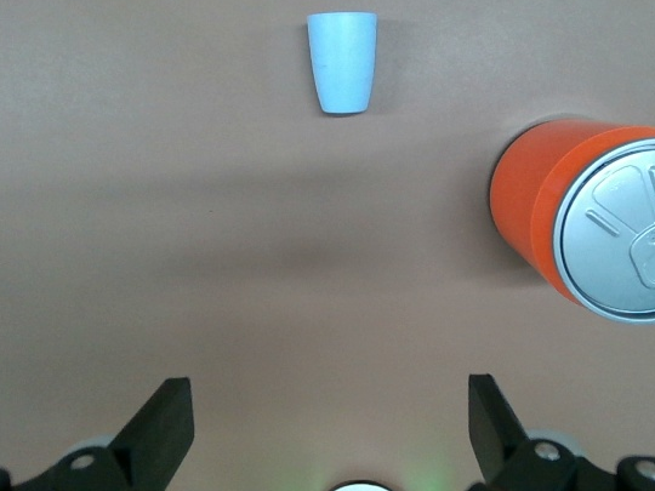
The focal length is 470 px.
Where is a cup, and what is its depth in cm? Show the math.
Position in the image: (341, 36)
Opposite edges: (342, 12), (342, 113)
Apparent span = 113 - 12 = 101 px
Physical span ≈ 10.8 cm
Distance from the camera = focal length · physical span / apparent span = 470 · 10.8 / 101 = 50.3 cm
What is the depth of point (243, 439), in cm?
70.2
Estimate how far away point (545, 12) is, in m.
0.554
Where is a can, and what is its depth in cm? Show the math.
Position in the image: (624, 215)
Opposite edges: (606, 317), (627, 125)
Apparent span = √((627 - 606)² + (317 - 125)²) = 193 px
Physical span ≈ 17.2 cm
Distance from the camera = focal length · physical span / apparent span = 470 · 17.2 / 193 = 41.9 cm
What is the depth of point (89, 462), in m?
0.107
